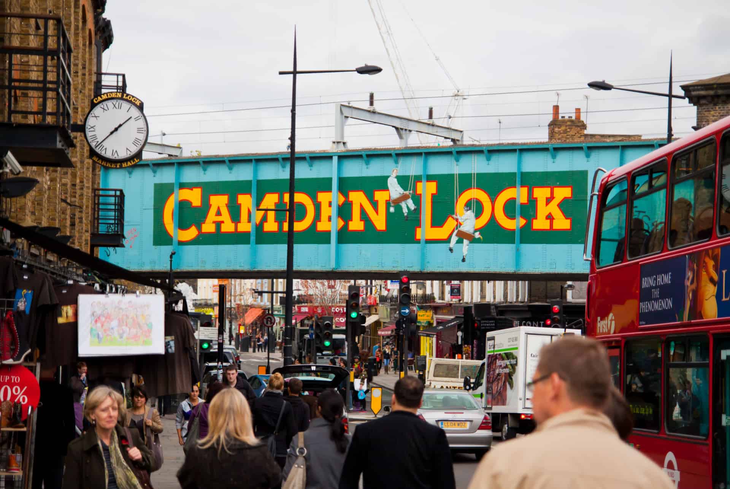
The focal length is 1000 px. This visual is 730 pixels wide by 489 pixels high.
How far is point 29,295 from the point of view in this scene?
37.2ft

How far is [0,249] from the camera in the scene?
11.2m

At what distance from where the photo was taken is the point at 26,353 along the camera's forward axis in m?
10.9

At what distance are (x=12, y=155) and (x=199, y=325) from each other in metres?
42.3

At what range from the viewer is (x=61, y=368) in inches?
696

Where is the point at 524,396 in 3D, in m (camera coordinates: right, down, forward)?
(3.83, 3.66, 24.20)

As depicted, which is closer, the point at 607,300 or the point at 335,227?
the point at 607,300

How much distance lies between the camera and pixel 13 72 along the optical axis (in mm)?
17797

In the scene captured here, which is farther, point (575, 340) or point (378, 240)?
point (378, 240)

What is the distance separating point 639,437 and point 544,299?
44.8 meters

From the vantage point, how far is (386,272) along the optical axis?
34938mm

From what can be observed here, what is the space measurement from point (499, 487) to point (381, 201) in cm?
3210

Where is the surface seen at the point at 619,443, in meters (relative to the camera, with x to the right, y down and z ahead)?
(0.78, 0.60, 3.06)

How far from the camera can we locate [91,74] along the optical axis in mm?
28672

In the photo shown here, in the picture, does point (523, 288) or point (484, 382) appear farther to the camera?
point (523, 288)

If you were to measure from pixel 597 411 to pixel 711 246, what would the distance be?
7245 millimetres

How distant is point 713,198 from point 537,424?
7.29 m

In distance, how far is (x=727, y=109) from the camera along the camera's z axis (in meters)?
37.5

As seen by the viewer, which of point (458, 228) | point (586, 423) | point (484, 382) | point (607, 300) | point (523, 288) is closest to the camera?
point (586, 423)

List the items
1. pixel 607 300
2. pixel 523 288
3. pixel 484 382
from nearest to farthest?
pixel 607 300, pixel 484 382, pixel 523 288

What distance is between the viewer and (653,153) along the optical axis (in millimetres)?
11922

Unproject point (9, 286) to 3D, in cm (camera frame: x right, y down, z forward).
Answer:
(-386, 45, 1091)

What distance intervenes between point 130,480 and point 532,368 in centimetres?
1924
